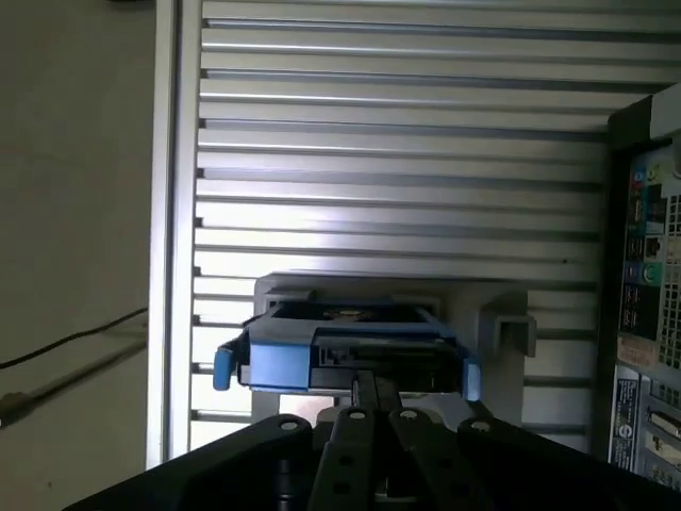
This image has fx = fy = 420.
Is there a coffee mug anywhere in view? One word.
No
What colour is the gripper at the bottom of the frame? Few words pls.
Black
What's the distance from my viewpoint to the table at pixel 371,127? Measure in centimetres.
33.2
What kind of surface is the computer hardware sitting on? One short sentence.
It's sitting on a slotted, silver metal surface.
